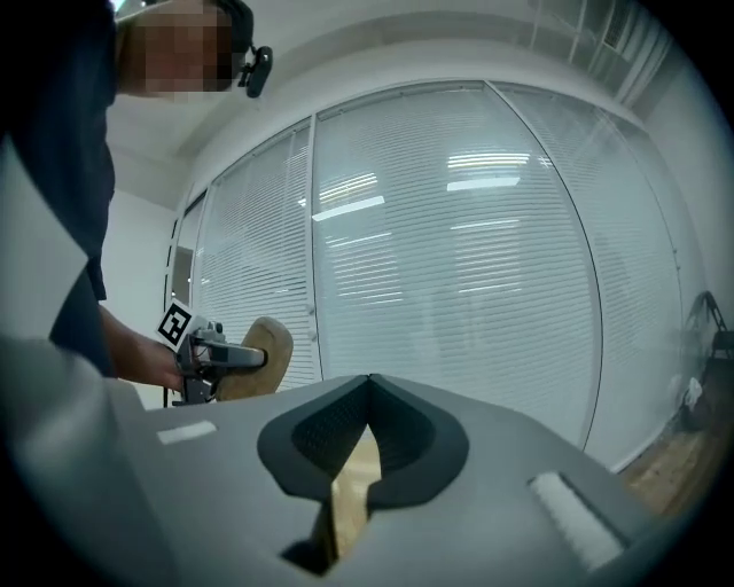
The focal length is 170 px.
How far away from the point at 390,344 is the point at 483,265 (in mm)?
393

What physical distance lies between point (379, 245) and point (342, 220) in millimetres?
190

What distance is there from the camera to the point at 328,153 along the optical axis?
717mm

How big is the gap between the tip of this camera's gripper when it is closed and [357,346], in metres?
0.49

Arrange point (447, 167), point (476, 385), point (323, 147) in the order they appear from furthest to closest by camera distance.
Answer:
point (323, 147) → point (447, 167) → point (476, 385)

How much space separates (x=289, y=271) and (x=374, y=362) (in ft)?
1.63

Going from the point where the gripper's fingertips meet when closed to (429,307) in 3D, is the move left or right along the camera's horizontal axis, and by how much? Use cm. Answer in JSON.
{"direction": "right", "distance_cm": 19.8}

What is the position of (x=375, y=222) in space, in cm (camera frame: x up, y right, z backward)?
(25.2, 2.6, -60.5)

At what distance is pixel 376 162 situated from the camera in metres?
0.64

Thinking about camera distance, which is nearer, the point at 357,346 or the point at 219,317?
the point at 357,346

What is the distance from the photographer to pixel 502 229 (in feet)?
1.56

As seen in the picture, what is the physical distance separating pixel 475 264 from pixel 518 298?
181 mm

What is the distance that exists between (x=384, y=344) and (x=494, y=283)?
0.40 meters

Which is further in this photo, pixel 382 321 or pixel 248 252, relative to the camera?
pixel 248 252

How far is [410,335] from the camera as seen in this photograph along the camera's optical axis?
53.1cm

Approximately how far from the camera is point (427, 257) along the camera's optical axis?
54.2cm

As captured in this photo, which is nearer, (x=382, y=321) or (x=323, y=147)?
(x=382, y=321)

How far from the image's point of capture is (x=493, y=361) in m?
0.45

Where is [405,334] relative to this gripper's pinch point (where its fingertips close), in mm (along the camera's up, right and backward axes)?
(-81, 124, -429)

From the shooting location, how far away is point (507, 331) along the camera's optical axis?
445 millimetres

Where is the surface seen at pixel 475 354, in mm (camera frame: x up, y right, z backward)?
(-194, 329, -467)

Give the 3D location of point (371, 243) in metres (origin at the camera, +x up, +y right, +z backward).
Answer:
(0.172, 0.009, -0.601)

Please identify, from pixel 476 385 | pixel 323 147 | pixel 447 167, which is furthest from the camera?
pixel 323 147

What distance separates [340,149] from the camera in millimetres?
700

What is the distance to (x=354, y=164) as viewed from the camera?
26.13 inches

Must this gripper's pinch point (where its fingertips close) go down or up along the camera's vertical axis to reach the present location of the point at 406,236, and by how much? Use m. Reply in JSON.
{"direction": "up", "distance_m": 0.242}

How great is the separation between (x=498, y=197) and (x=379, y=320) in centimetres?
61.2
